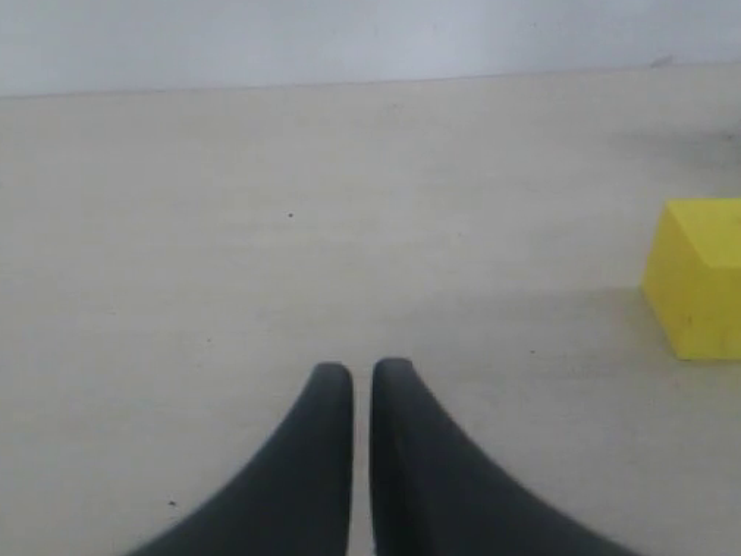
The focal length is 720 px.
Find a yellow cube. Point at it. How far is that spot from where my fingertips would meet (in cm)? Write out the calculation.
Where the fingertips would meet: at (372, 439), depth ≈ 12.0 cm
Yellow cube: at (740, 282), depth ≈ 34.5 cm
Forward = object depth − fingertip depth = 34.5 − 12.0 = 22.5 cm
Right of the fingertips ≈ 17.7 cm
Down from the fingertips ≈ -1.5 cm
Total distance = √(forward² + right² + down²) = √(22.5² + 17.7² + (-1.5)²) = 28.7 cm
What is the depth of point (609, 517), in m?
0.296
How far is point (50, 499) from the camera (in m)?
0.306
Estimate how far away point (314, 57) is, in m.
0.668
